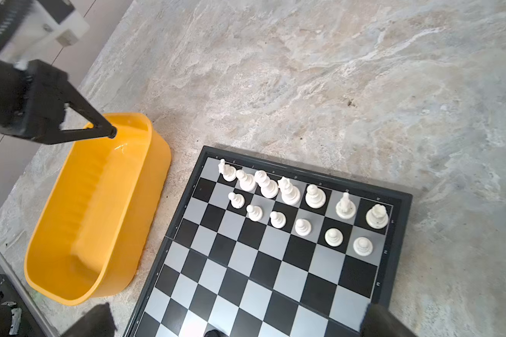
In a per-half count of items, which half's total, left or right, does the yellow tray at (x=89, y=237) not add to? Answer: right
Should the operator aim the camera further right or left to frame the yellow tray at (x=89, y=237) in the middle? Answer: left
